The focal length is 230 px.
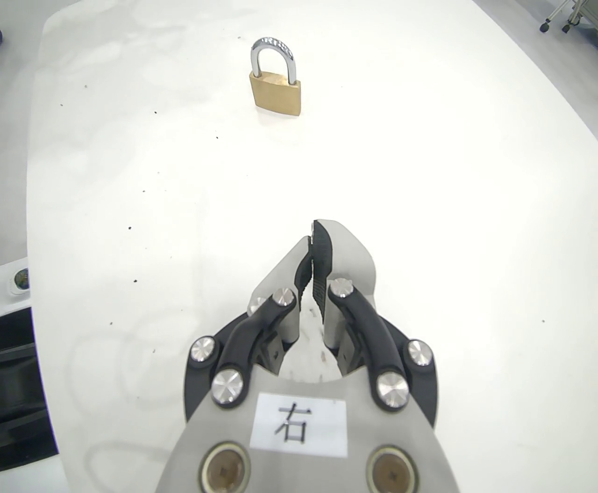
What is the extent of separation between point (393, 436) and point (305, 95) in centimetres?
25.0

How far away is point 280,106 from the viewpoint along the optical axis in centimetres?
20.5

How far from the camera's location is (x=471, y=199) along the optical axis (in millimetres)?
188

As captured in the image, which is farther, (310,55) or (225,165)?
(310,55)

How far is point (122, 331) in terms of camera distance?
0.500ft

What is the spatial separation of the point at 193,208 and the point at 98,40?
288 mm

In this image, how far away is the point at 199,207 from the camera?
181mm

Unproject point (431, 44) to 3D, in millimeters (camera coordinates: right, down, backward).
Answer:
(143, -219, -248)

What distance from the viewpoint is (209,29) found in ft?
0.819

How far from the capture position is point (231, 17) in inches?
10.10

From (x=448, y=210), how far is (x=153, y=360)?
249 mm

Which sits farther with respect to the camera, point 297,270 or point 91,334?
point 91,334

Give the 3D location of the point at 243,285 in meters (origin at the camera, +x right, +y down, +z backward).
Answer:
(-0.045, 0.037, -0.161)

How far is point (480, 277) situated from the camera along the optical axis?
0.550 feet

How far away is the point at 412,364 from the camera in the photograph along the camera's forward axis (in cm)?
6.5

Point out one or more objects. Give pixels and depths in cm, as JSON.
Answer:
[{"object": "white table", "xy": [421, 164], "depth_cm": 19.7}, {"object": "lock", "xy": [278, 92], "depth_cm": 19.5}]

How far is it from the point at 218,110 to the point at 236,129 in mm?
31

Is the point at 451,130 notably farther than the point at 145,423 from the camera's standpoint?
Yes
